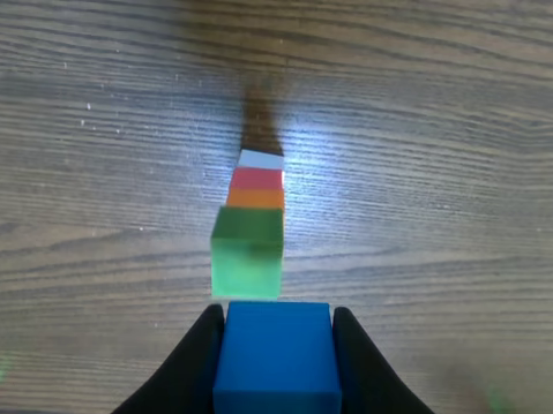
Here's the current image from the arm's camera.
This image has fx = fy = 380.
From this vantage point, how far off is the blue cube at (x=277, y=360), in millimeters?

About 74 millimeters.

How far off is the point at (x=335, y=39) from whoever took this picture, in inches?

About 7.8 inches.

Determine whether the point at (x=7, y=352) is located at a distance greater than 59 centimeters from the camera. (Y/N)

N.

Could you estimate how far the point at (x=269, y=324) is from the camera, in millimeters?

About 84 millimeters.

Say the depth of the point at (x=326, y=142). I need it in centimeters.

About 22.0 centimeters.

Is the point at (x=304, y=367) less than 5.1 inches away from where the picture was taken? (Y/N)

Y.

